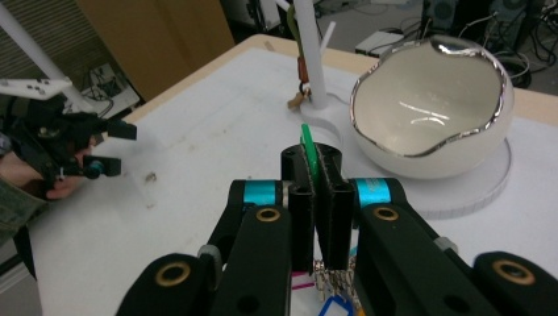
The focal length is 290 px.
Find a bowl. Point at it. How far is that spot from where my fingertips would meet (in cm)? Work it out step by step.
Where the fingertips would meet: pixel (301, 174), depth ≈ 11.2 cm
Bowl: pixel (433, 95), depth ≈ 29.7 cm
Forward = object depth - fingertip depth = 29.7 - 11.2 = 18.5 cm
Right of the fingertips ≈ 15.2 cm
Down from the fingertips ≈ -7.1 cm
Straight-line distance = √(forward² + right² + down²) = √(18.5² + 15.2² + (-7.1)²) = 25.0 cm
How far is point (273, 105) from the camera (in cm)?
45.6
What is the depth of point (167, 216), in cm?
35.0
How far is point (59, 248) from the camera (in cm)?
36.0
